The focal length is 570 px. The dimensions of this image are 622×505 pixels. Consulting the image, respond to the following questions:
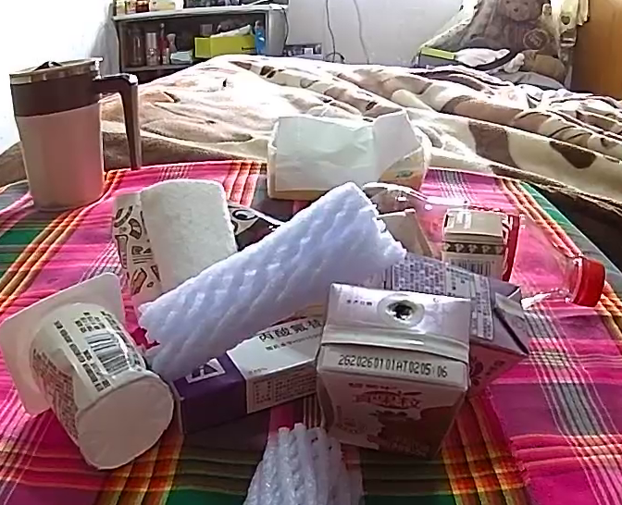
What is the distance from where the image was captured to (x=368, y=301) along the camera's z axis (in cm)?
19.7

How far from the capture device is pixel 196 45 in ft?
8.052

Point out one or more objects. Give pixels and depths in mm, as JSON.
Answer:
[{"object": "pink milk carton", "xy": [391, 374], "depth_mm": 180}, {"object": "yogurt cup", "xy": [90, 374], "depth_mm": 202}, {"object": "larger foam sleeve", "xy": [270, 286], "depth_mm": 215}, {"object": "plaid cloth", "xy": [585, 467], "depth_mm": 216}, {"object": "tissue pack", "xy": [344, 152], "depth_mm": 487}, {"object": "pink lidded mug", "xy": [62, 133], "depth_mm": 471}]

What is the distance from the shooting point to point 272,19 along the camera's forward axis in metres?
2.438

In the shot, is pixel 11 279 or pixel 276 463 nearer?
pixel 276 463

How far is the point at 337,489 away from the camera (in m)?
0.185

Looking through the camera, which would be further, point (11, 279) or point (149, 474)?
point (11, 279)

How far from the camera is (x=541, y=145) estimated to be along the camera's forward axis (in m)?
0.875

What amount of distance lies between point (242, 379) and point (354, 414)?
0.057 meters

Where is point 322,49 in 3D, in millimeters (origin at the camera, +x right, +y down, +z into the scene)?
(61, -1036, 2770)

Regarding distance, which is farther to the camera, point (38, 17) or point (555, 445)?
point (38, 17)

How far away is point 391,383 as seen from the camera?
0.596 ft

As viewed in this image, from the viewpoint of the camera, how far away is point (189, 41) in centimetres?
255.9

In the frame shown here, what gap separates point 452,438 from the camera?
0.783 ft

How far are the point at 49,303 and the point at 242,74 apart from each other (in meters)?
1.376

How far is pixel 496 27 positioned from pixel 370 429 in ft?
8.830

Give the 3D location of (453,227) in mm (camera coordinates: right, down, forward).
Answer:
(69, -14, 275)

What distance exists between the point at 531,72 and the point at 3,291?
2.584 meters
